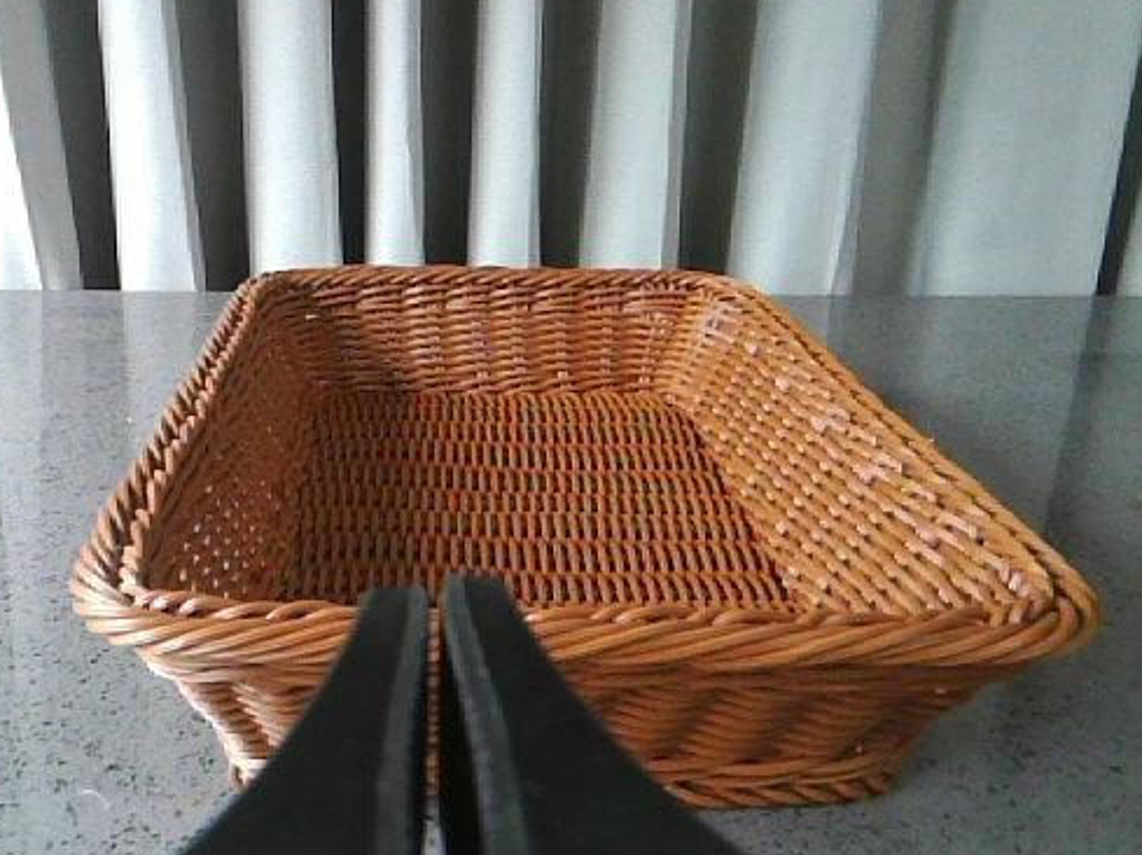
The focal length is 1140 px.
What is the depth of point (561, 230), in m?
0.785
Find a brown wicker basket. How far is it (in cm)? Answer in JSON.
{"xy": [874, 587], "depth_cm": 35.0}
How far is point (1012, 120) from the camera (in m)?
0.741
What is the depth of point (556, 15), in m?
0.738
